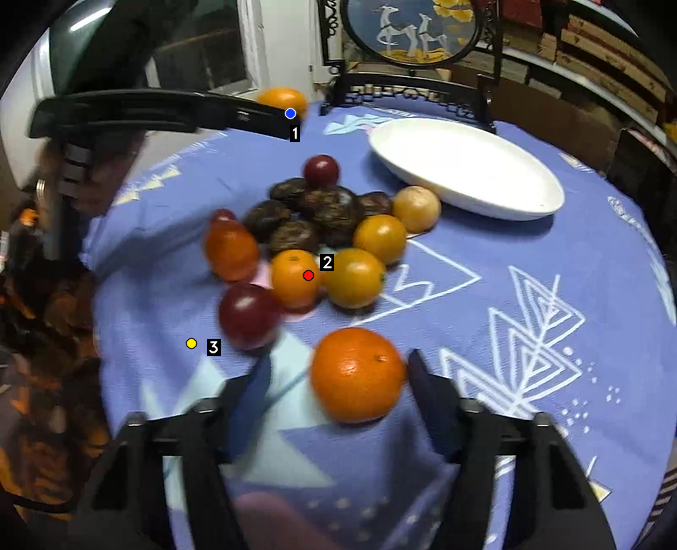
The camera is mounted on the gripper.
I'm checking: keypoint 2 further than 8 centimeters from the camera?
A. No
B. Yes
B
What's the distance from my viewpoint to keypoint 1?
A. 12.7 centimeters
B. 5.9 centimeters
A
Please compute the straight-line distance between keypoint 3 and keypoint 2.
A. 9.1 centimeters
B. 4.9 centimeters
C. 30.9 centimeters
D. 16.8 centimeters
A
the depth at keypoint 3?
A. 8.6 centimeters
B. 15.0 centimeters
B
